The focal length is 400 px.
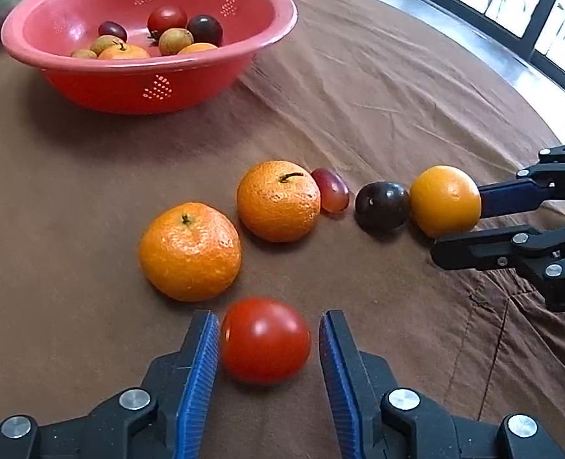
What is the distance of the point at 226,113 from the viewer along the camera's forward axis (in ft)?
0.80

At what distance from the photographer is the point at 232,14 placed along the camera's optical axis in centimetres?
28.1

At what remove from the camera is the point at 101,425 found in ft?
0.22

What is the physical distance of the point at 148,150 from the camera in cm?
21.2

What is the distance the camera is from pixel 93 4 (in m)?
0.26

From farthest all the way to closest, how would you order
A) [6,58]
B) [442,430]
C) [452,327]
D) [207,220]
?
[6,58] → [452,327] → [207,220] → [442,430]

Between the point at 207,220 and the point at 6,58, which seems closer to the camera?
the point at 207,220

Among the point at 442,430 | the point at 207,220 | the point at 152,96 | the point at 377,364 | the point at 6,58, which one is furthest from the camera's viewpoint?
the point at 6,58

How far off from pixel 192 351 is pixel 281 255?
3.62 inches

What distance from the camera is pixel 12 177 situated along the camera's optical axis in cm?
18.3

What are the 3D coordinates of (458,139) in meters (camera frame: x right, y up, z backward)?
(0.132, 0.066, -0.274)

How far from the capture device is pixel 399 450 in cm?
6.8

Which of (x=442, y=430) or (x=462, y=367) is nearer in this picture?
(x=442, y=430)

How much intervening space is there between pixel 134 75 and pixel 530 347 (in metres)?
0.24

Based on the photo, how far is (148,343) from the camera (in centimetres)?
14.7

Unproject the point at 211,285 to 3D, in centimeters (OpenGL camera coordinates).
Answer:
(-2.7, -2.1, -14.9)

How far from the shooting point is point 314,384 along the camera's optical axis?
0.489 ft

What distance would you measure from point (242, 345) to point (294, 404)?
3.9 centimetres

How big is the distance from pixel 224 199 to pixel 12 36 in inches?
6.39

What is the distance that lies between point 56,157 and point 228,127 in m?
0.10

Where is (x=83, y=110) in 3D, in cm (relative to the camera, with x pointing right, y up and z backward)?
(-12.6, 7.6, -22.5)

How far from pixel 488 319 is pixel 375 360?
0.378 ft
